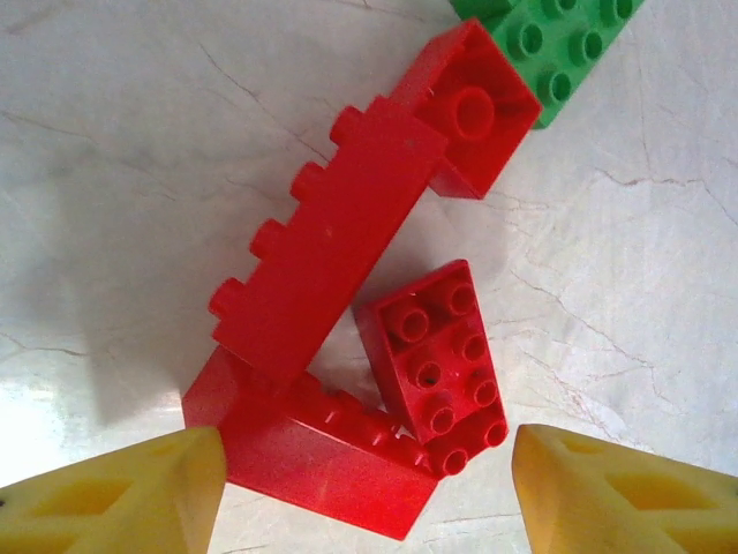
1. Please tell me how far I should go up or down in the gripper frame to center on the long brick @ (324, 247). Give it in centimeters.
The up/down move of the end effector in its own frame that lines it up with the long brick @ (324, 247) is 3.6 centimeters up.
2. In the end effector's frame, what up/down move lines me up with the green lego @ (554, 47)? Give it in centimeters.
For the arm to point straight at the green lego @ (554, 47), its up/down shift in the gripper's frame is 7.5 centimeters up.
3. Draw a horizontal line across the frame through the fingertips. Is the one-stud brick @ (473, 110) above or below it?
In the frame, the one-stud brick @ (473, 110) is above the fingertips.
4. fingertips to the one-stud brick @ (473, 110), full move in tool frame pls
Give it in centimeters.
Measured from the fingertips in the gripper's own frame, the one-stud brick @ (473, 110) lies 2.8 centimeters to the right, 6.0 centimeters up and 5.4 centimeters forward.
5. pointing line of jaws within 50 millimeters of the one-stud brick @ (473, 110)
no
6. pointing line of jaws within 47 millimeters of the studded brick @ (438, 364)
yes
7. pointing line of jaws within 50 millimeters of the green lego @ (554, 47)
no
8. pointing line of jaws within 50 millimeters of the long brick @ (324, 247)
yes
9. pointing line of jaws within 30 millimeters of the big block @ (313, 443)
yes
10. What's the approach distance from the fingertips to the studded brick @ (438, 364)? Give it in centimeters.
Looking down the gripper's axis, the fingertips are behind the studded brick @ (438, 364) by 3.7 centimeters.
